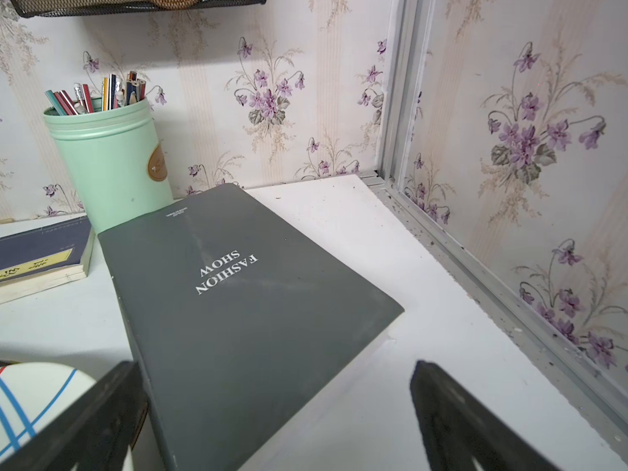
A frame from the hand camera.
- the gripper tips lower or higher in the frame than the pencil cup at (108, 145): Lower.
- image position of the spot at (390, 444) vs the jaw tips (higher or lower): Lower.
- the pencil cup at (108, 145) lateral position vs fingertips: Left: 17.6 cm.
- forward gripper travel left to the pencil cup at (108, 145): 23.8 cm.
